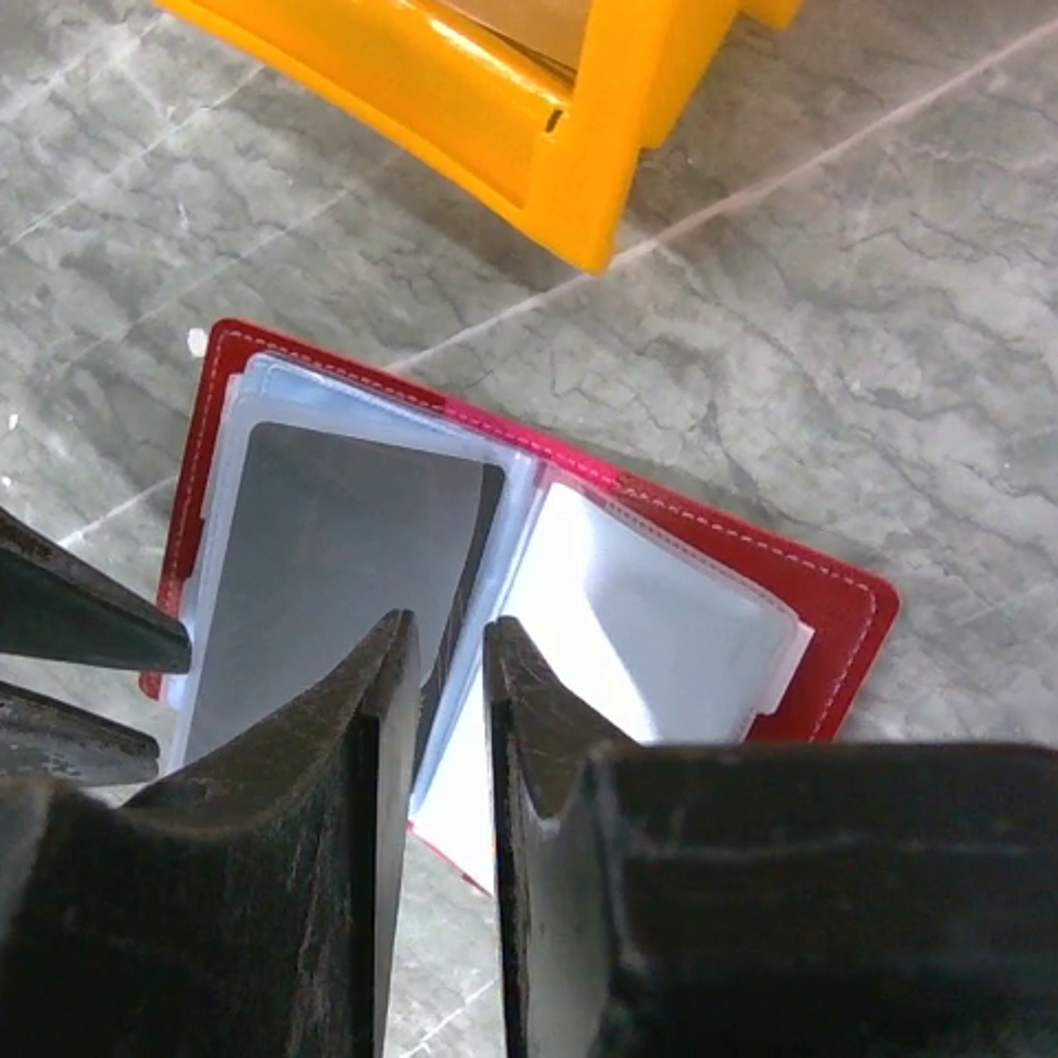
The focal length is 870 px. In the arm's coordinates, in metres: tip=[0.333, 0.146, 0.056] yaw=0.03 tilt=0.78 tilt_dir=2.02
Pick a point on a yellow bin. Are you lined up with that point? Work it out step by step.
Yellow bin: pixel (543, 144)
Going straight down, the gripper lands at: (530, 575)
Error right in the picture ~ 0.012 m
Error up in the picture ~ 0.076 m
Picture right, in the arm's axes = (cos(yaw), sin(yaw)) = (cos(0.03), sin(0.03)) = (1.000, 0.030)
Picture up, in the arm's axes = (-sin(yaw), cos(yaw)) = (-0.030, 1.000)
Move = error right * picture right + error up * picture up = 0.012 * (1.000, 0.030) + 0.076 * (-0.030, 1.000) = (0.010, 0.076) m
New position = tip + move = (0.333, 0.146) + (0.010, 0.076) = (0.343, 0.222) m
Length of the move = sqrt(0.010**2 + 0.076**2) = 0.077 m
Lined up (within 0.02 m)? 0.077 >= 0.02, so no
